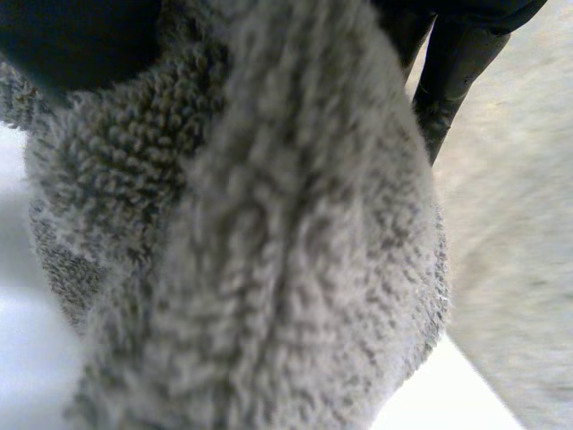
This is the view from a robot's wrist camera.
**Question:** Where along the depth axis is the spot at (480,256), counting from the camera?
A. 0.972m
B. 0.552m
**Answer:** B

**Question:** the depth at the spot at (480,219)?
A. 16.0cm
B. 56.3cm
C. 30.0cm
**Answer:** B

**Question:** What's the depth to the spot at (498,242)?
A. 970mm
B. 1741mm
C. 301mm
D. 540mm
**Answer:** D

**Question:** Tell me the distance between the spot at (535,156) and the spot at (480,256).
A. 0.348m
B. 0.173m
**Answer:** B

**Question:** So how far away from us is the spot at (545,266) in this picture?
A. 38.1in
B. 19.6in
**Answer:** B

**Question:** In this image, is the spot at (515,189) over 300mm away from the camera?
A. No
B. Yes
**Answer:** B

